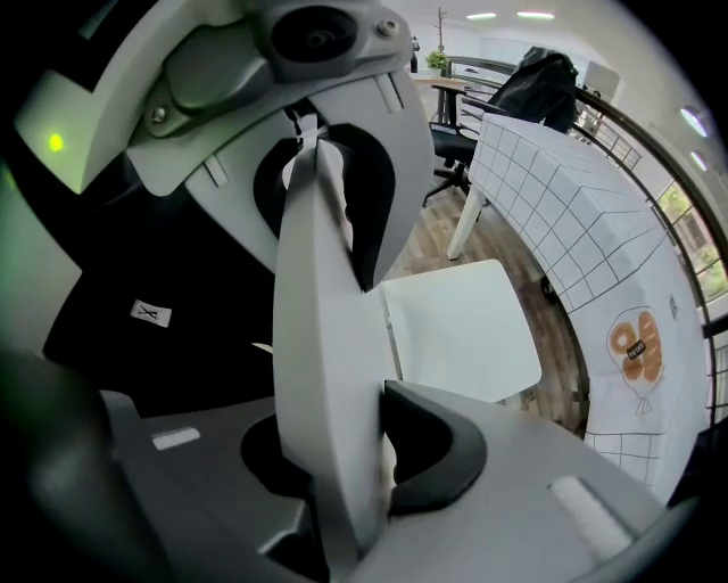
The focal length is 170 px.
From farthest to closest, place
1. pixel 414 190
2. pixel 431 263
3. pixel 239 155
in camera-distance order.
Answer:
pixel 431 263 → pixel 414 190 → pixel 239 155

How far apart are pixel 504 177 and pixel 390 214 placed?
1.787 ft

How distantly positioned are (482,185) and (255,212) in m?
0.666

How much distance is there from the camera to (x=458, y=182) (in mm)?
974

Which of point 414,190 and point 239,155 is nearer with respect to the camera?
point 239,155

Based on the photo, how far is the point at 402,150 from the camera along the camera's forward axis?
55 millimetres

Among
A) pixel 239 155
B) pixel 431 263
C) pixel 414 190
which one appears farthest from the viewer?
pixel 431 263

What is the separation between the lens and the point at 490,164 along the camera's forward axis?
36.7cm

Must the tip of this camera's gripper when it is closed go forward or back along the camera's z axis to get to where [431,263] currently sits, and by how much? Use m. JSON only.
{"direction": "forward", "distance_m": 0.863}

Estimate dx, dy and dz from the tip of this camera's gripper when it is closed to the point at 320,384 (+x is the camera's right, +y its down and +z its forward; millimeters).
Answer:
(-5, -29, -63)

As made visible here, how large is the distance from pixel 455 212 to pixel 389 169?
130.4cm

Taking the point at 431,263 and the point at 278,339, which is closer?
the point at 278,339

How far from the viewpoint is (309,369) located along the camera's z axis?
46 mm

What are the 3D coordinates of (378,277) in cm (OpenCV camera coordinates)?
(1.0, -1.2, 11.1)

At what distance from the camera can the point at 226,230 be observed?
6.3cm

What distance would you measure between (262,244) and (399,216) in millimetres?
69

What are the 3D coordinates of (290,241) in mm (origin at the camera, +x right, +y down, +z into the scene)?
(-28, -21, 61)

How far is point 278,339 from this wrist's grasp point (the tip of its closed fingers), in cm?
7.0

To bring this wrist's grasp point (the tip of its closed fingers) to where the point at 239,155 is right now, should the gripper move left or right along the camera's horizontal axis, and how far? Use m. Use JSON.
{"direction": "left", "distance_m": 0.037}

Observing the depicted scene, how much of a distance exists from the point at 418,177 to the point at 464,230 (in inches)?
32.38

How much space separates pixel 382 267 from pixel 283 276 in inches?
2.49

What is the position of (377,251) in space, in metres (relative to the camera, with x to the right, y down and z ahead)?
(0.008, -0.025, 0.094)

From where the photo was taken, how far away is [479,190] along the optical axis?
48.4 centimetres

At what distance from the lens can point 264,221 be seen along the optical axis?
0.066 metres

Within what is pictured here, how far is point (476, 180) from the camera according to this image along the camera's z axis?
0.462 m

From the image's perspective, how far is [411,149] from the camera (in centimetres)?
5.5
